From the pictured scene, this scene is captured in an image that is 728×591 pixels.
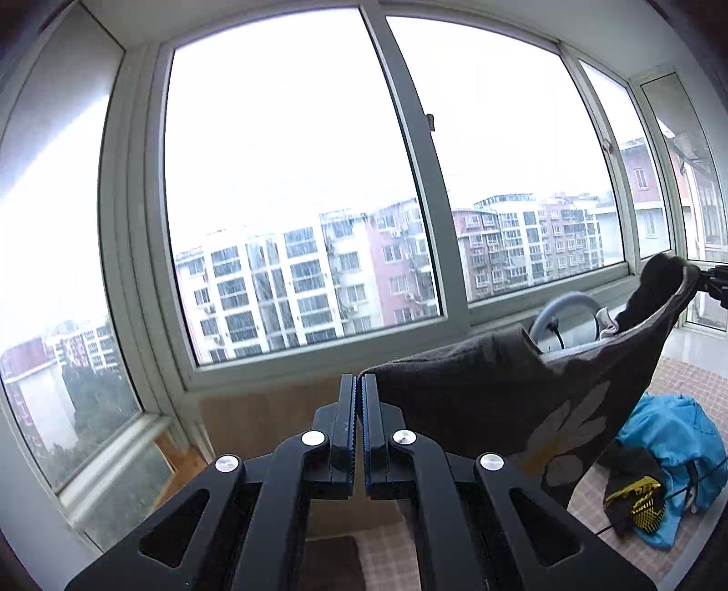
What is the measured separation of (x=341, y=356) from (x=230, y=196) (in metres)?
0.479

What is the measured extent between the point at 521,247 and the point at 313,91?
722 millimetres

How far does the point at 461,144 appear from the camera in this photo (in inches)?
25.08

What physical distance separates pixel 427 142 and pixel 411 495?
0.721 meters

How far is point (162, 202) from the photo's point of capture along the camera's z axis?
0.558 metres

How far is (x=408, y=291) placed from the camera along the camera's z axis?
2.213 feet

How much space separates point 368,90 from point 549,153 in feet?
2.017

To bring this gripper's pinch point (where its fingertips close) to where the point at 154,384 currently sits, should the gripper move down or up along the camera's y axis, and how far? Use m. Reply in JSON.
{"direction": "down", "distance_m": 0.177}

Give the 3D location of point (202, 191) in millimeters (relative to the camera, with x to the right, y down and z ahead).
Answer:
(-399, -291, 588)

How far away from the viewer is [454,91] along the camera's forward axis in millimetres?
607

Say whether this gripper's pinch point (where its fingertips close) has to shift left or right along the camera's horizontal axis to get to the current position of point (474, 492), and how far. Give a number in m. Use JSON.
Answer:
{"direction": "right", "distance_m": 0.032}

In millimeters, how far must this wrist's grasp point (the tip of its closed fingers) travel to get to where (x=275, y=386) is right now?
531

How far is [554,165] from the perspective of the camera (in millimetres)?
671

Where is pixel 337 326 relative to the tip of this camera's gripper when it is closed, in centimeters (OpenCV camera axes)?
(-5.3, 1.5, 54.2)

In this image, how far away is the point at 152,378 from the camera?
0.580 meters

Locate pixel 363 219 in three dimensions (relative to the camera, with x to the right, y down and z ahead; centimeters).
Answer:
(0.8, -20.3, 63.9)

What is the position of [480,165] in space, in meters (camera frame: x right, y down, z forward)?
(0.333, -0.387, 0.651)

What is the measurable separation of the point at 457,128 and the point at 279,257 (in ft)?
1.956

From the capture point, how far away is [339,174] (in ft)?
2.022

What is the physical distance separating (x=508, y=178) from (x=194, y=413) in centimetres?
108.6

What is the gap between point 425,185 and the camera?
613 mm

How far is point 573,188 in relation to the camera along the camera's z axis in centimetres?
69.0
